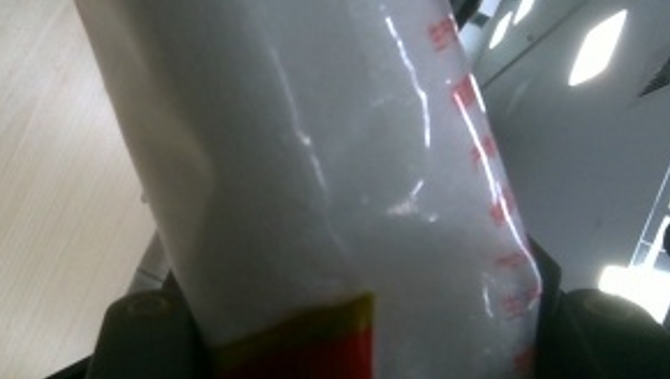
the bag at (319, 190) distance to camera ... 6.4 centimetres
range offset the point at (659, 114) behind the point at (373, 49) ... 274.4 centimetres
depth reading for the point at (209, 361) ... 7.1 centimetres
the point at (539, 373) → the bag at (319, 190) length ... 4.2 centimetres
deeper object, the point at (668, 199) vs the point at (232, 183) ... the point at (668, 199)
the point at (199, 324) z-depth ... 7.2 centimetres
